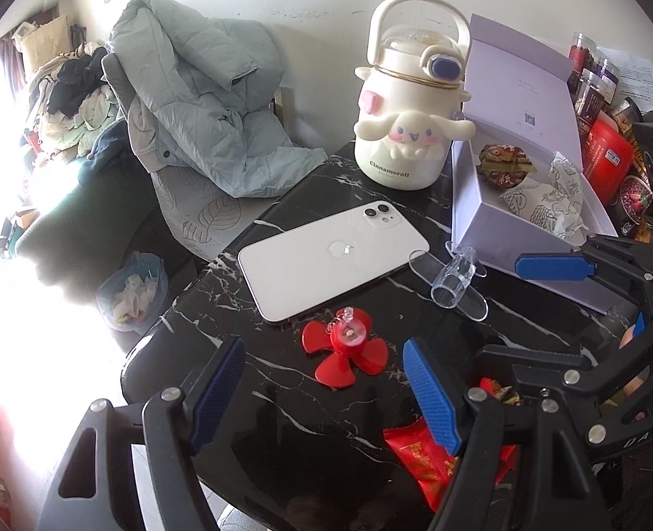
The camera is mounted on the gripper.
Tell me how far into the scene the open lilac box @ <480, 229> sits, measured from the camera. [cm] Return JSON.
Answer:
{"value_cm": 19.3}
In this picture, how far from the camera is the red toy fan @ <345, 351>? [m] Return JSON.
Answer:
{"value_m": 0.148}
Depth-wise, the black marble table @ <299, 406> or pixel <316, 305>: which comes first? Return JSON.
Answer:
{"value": "black marble table @ <299, 406>"}
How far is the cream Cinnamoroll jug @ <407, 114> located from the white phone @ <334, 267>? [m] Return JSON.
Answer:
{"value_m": 0.135}
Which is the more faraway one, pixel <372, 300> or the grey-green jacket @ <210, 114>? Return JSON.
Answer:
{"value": "grey-green jacket @ <210, 114>"}
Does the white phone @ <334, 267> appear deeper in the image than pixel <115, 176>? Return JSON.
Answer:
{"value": false}
